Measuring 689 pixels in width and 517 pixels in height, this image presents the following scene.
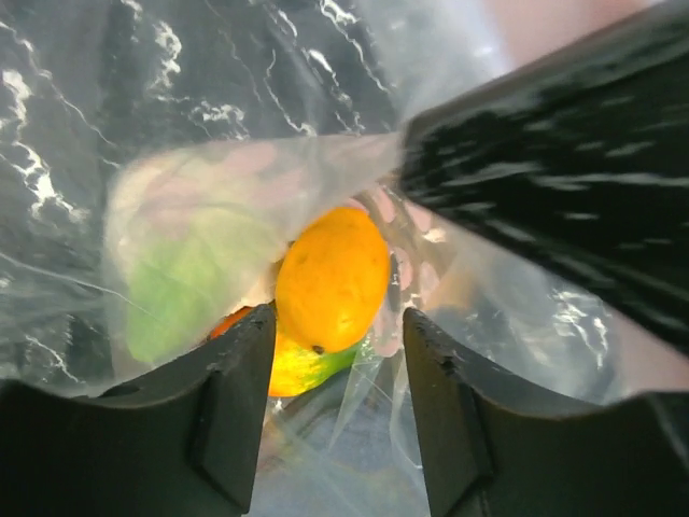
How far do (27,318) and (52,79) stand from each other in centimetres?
16.1

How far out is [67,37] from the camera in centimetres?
29.1

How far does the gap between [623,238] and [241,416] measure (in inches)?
3.37

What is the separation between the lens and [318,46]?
14.72 inches

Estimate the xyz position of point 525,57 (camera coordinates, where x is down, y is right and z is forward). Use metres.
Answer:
(-0.228, 0.200, 0.462)

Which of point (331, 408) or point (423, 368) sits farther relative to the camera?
point (331, 408)

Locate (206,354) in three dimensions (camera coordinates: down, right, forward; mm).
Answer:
(21, -31, 94)

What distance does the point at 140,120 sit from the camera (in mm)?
300

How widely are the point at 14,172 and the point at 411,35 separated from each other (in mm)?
364

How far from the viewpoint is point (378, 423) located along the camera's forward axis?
0.307m

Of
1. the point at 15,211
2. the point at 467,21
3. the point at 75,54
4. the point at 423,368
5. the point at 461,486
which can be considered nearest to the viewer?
the point at 461,486

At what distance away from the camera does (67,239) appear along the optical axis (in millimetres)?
268

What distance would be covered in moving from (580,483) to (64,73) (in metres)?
0.360

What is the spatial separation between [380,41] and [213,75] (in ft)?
0.560

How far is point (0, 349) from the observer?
24.4 centimetres

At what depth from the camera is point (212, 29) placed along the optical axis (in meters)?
0.336

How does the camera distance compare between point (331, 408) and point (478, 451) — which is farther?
point (331, 408)

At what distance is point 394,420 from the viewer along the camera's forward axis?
12.31 inches

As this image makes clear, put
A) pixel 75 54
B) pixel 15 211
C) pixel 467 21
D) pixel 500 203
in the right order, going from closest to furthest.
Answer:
pixel 500 203 < pixel 15 211 < pixel 75 54 < pixel 467 21

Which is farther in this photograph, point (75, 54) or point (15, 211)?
point (75, 54)

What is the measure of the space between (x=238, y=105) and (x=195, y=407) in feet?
1.007

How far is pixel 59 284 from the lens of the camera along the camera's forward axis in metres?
0.262

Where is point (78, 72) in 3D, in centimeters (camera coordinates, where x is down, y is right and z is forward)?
(-13.2, -18.7, 28.9)
